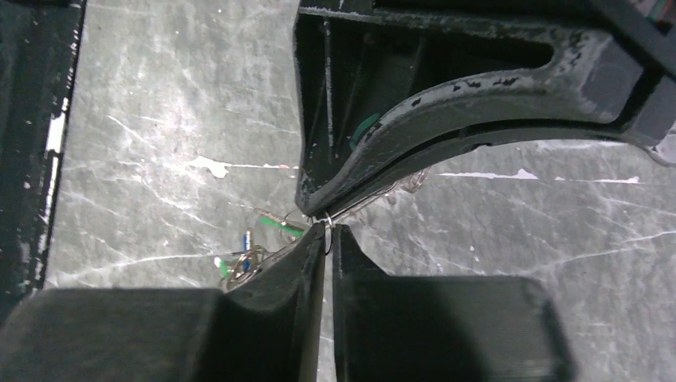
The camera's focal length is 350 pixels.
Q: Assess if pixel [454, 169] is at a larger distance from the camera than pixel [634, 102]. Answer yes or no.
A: yes
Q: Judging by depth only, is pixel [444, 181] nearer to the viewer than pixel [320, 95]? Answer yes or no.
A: no
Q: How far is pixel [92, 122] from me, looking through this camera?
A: about 29.7 cm
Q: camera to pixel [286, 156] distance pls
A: about 31.2 cm
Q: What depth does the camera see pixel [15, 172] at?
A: about 28.3 cm
